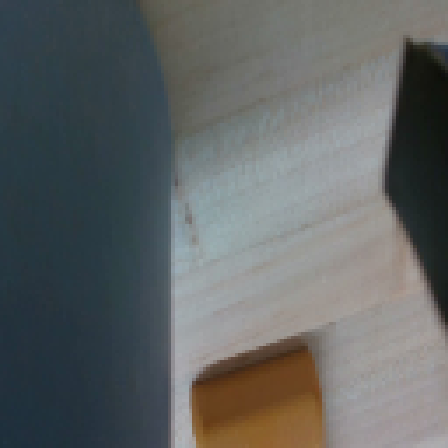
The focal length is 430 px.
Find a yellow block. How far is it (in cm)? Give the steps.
Pixel: (260, 400)
Opposite edges: (194, 397), (320, 397)
Size in the image = 320 − 194 = 126 px
Real size ≈ 4.4 cm
Distance from the camera = focal length × real size ÷ size in the image = 430 × 4.4 ÷ 126 = 15.0 cm
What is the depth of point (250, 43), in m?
0.108
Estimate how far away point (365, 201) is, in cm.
13.3
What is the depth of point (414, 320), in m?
0.161
